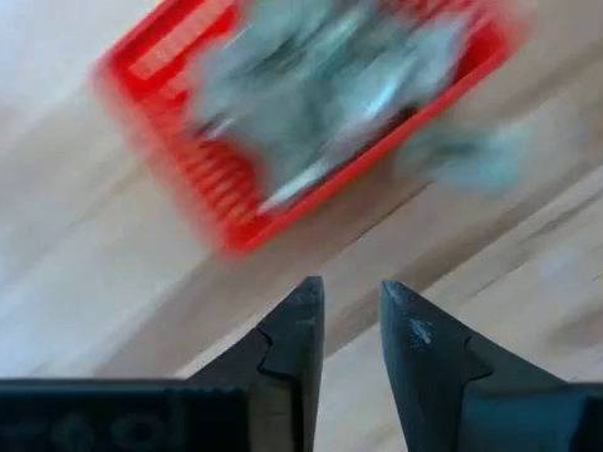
Estimate how far from the lens the basket at pixel 290,126 is. Tell me briefly.

20 cm, roughly.

Give me the depth of the spot at 72,29. Tell me briefly.

Maybe 25 cm.

What distance is the spot at 329,78 from the camera at? Tell me briefly.

About 19 cm from the camera.

How far is the spot at 142,88 located from the basket at pixel 290,126? Tell me briefly.

Roughly 7 cm.

Find the depth of the spot at 485,160. Tell me briefly.

Around 21 cm.

Please identify which of the spot at 88,250 and the spot at 508,275 is nearest the camera. Answer in a sentence.

That's the spot at 508,275.

